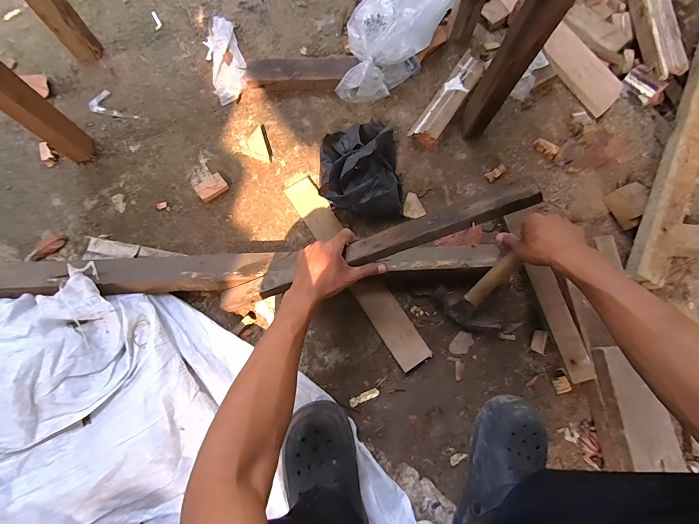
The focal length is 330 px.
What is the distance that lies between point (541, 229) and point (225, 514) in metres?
0.485

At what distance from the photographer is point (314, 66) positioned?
0.735m

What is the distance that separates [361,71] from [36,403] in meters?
0.797

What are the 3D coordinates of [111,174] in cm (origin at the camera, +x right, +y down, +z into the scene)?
(-51.3, -18.8, 70.4)

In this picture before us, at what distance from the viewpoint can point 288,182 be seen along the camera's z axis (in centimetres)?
70.2

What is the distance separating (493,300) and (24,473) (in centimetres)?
80.5

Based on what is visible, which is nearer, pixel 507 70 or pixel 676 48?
pixel 507 70

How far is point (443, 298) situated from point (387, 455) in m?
0.299

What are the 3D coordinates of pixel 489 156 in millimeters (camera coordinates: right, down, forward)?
(311, -234, 727)

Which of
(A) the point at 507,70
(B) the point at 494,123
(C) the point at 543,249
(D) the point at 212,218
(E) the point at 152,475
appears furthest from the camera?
(B) the point at 494,123

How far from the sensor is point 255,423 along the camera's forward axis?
30.8 centimetres

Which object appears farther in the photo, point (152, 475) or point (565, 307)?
point (565, 307)

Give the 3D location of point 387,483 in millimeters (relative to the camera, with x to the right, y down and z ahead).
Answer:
(63, 370, 547)

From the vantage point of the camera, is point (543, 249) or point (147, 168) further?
point (147, 168)

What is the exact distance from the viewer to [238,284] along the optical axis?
59.9 centimetres

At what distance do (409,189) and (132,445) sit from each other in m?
0.662

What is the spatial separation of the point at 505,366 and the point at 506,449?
0.496 feet

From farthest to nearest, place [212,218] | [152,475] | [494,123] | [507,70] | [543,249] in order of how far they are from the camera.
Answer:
[494,123] → [212,218] → [507,70] → [152,475] → [543,249]

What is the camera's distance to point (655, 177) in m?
0.696

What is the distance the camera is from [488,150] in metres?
0.729

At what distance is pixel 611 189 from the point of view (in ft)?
2.386

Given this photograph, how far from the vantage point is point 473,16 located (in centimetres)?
75.7

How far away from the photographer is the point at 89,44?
75.4cm
